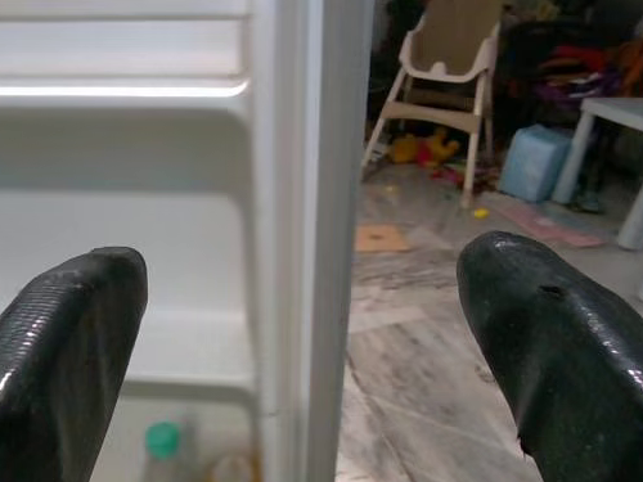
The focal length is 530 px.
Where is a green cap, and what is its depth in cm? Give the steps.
Location: (161, 435)
Edge pixels: (162, 423), (162, 458)
Size in pixels = 458 − 423 = 35 px
Physical size ≈ 3.0 cm
Distance from the camera = focal length × physical size ÷ size in pixels = 530 × 3.0 ÷ 35 = 45.4 cm
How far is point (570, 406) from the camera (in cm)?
6.9
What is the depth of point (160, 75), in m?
0.34
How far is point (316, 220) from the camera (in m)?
0.36
